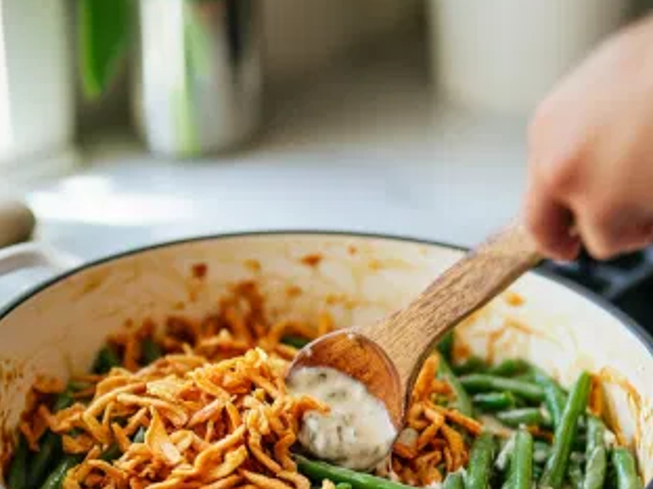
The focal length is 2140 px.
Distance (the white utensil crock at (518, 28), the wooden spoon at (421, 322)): 0.50 m
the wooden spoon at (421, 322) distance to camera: 0.99 m
